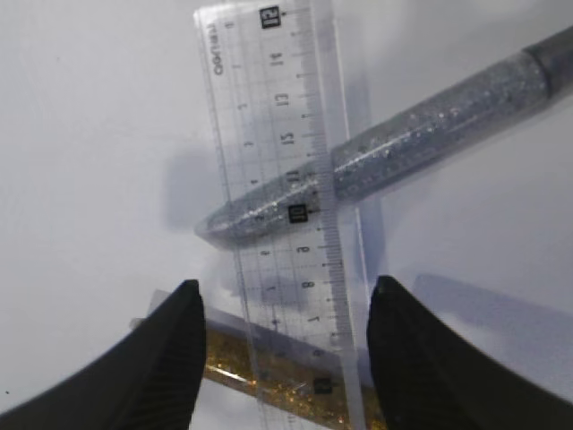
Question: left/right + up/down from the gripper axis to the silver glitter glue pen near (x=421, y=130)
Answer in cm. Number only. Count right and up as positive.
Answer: [+3.4, +4.3]

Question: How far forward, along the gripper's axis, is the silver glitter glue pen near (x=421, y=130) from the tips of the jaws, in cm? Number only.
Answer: 0.6

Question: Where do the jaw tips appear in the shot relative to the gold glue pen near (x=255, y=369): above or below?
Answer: above

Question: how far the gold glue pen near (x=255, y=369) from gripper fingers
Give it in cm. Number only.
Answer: 2.8

